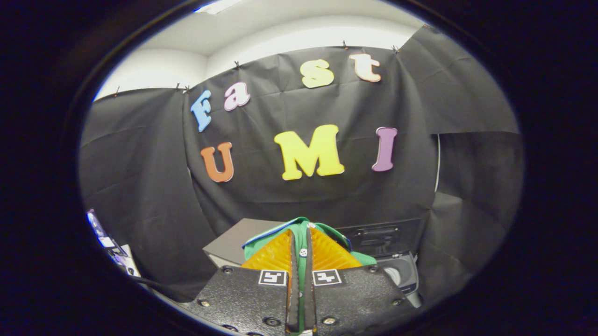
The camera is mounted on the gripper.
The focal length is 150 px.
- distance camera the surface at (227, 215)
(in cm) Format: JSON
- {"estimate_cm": 101.5}
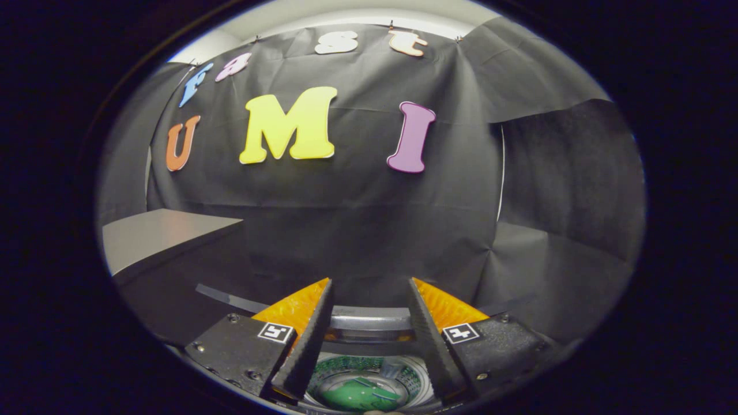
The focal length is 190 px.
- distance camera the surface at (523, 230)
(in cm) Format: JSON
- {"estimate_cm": 43.9}
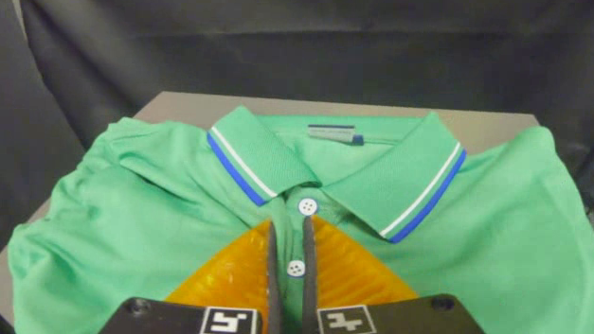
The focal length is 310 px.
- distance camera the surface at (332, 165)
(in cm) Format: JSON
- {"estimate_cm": 19.6}
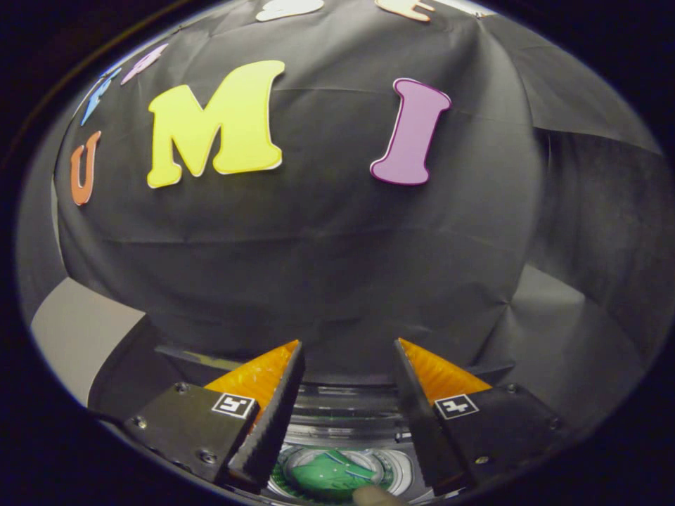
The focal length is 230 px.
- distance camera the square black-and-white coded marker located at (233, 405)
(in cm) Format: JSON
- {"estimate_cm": 5.7}
